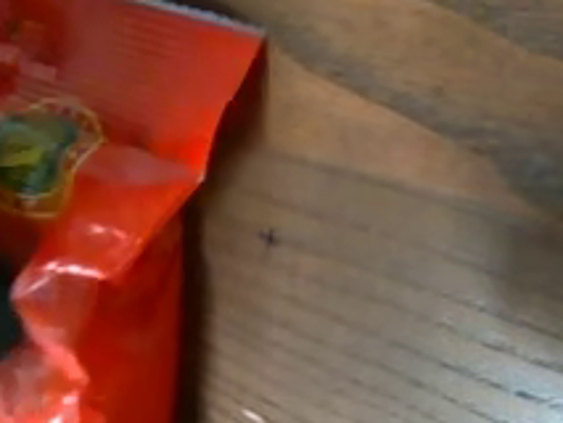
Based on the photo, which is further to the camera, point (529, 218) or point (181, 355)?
point (181, 355)

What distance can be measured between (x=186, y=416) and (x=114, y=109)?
0.209 ft

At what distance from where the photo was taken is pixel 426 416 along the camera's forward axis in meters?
0.14

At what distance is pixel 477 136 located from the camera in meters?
0.13

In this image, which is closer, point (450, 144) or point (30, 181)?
point (450, 144)

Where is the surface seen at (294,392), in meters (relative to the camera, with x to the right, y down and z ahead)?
(0.003, 0.034, 0.159)

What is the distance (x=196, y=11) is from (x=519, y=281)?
7.9cm

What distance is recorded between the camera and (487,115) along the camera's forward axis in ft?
0.41

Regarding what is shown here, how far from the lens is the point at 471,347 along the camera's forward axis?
0.428ft

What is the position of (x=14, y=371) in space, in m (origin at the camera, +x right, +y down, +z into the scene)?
(-0.052, 0.032, 0.180)

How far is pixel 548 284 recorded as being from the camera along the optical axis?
0.395 ft

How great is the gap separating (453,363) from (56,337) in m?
0.07

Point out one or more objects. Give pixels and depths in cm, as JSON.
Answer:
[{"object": "packet", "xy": [88, 334], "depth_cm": 16.3}]

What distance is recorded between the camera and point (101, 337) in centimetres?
16.5

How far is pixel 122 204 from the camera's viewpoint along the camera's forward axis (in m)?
0.16

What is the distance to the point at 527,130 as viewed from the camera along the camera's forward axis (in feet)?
0.40

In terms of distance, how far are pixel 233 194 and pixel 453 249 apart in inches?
1.97

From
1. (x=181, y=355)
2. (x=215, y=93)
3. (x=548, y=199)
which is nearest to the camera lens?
(x=548, y=199)
